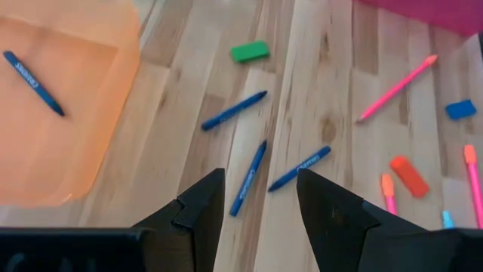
The slim dark pen seen at (23, 70) sits 11.0 inches from the gripper's fingertips.
The lateral correction needed for the orange bin seen at (71, 37) is to the left.
In this image, the blue crayon seen at (324, 151) sits on the gripper's right.
Counting only the direction the gripper points, the orange bin seen at (71, 37) is ahead of the jaw tips by 7.6 inches.
For the arm to point straight at the small green eraser, its up/down shift in the gripper's own frame is 2.1 inches up.
Per the wrist feed, pointing the jaws at the orange bin seen at (71, 37) needs a move up.
